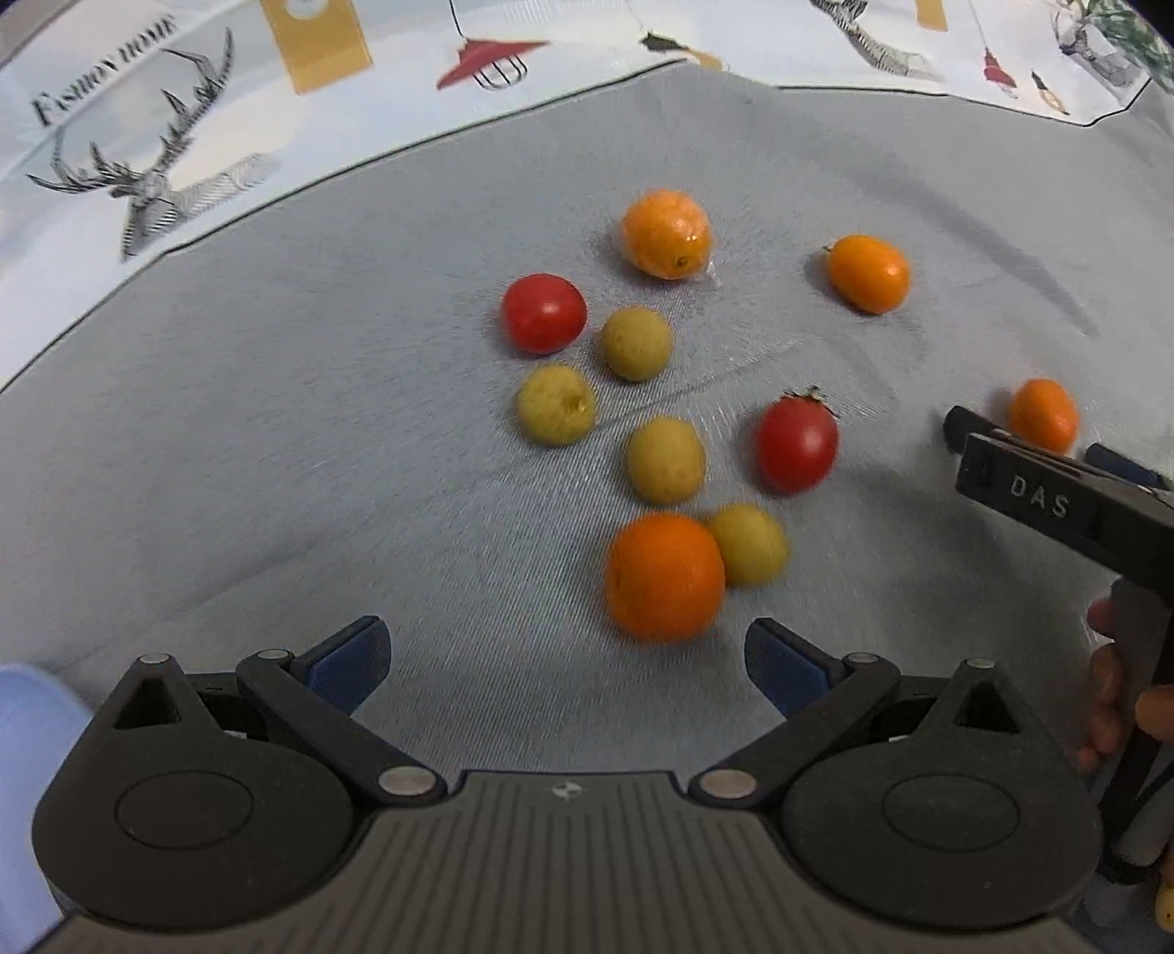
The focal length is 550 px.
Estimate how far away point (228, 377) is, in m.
0.201
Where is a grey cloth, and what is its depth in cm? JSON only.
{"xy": [257, 441], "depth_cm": 19.0}
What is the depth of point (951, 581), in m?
0.164
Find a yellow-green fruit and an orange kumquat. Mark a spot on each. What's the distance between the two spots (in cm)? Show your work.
Yellow-green fruit: at (749, 544), depth: about 15.8 cm
Orange kumquat: at (665, 577), depth: about 14.5 cm
Gap across the image: about 2.9 cm
Depth gap = 15.8 - 14.5 = 1.3 cm
Distance = sqrt(gap across the image^2 + depth gap^2) = sqrt(2.9^2 + 1.3^2) = 3.2 cm
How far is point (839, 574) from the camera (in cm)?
16.8
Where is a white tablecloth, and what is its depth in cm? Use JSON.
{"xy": [221, 133], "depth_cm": 26.3}
